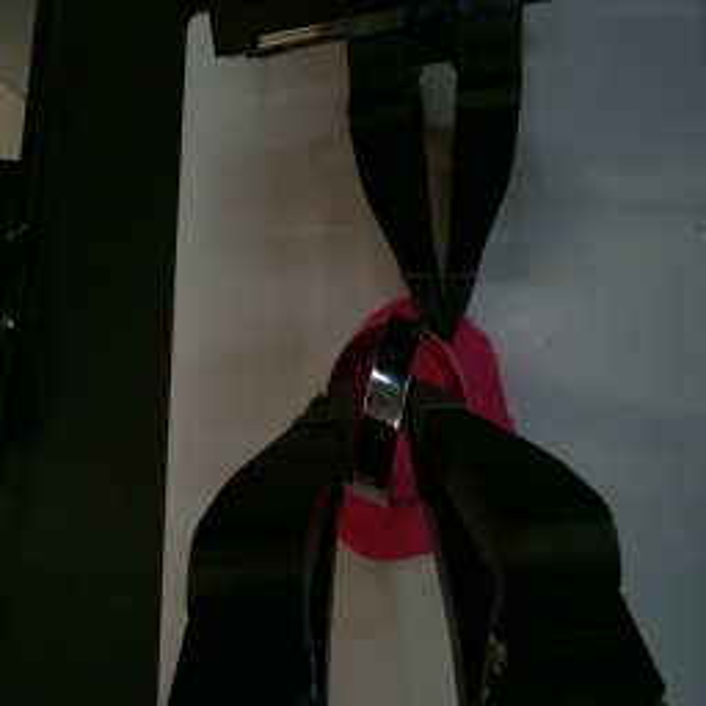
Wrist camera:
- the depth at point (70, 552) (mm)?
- 222 mm
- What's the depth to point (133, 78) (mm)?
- 253 mm
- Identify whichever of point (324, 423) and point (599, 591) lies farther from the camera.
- point (324, 423)
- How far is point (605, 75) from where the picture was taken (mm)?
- 208 mm
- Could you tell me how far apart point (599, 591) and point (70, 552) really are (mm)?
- 246 mm
